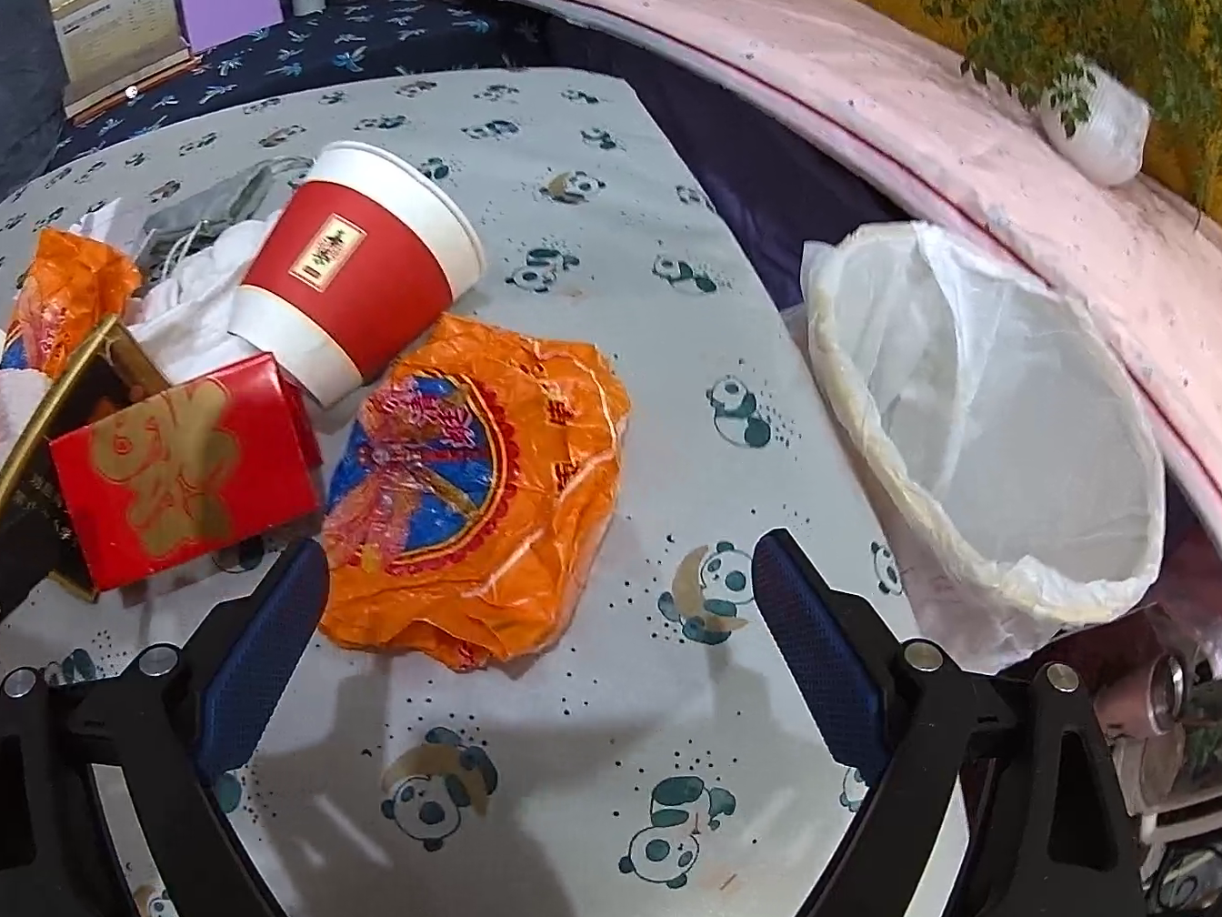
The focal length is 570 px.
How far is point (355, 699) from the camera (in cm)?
14.1
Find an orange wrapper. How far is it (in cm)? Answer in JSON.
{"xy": [475, 482], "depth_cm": 16.1}
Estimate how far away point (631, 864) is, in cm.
11.1
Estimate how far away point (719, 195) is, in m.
0.668
